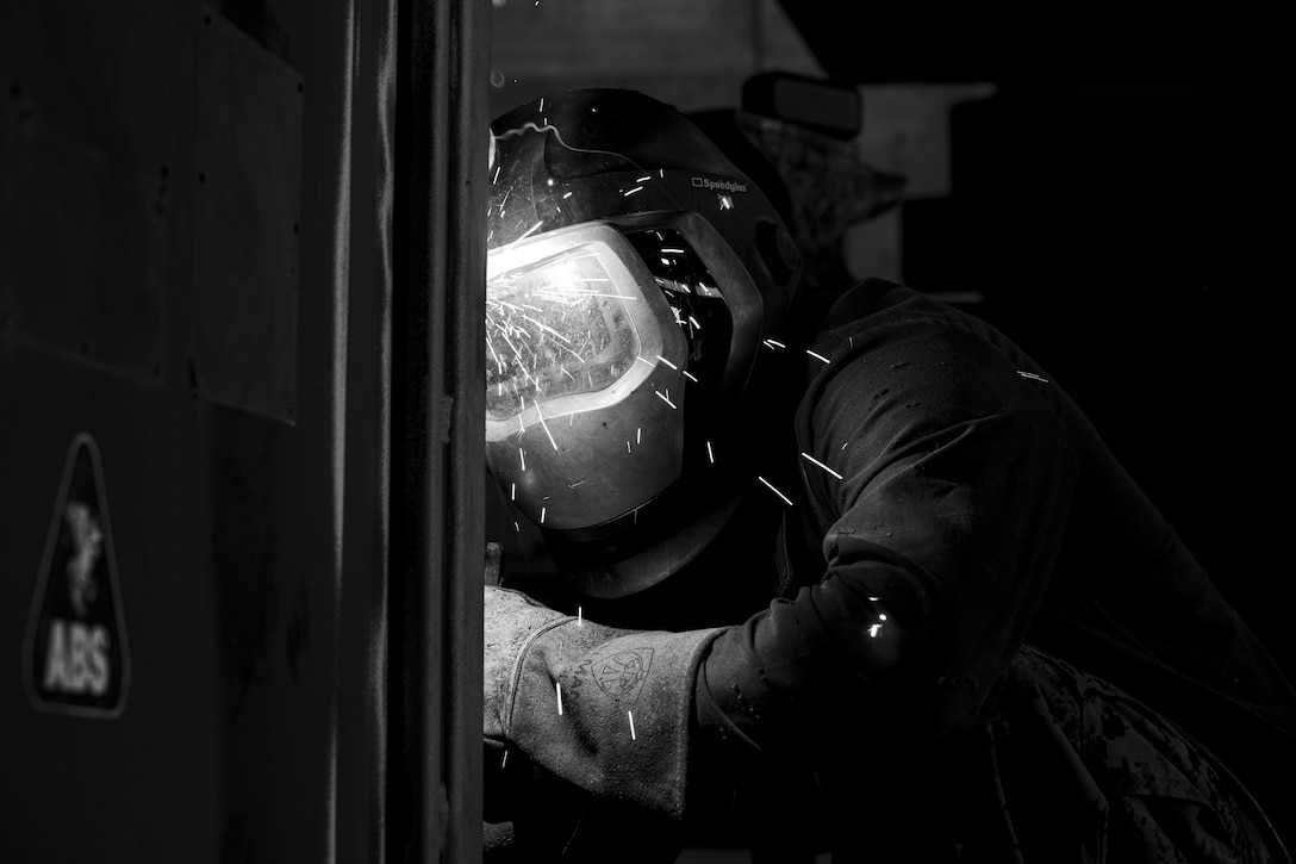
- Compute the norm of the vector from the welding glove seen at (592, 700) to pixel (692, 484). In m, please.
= 0.25
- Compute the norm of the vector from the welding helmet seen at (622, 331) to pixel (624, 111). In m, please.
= 0.18
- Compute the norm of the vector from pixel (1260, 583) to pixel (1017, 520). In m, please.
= 0.58
